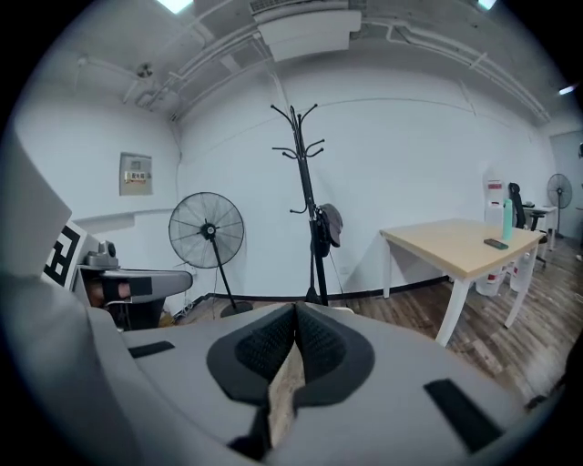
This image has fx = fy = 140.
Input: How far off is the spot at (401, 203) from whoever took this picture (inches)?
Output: Somewhere near 49 inches.
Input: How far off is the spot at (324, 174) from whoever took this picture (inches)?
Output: Somewhere near 54 inches.
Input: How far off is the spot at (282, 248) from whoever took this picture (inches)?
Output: Somewhere near 65 inches.
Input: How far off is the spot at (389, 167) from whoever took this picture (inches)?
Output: Somewhere near 47 inches.
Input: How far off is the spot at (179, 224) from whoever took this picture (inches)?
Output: Somewhere near 49 inches.
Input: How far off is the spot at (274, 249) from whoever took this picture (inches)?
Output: Somewhere near 66 inches.
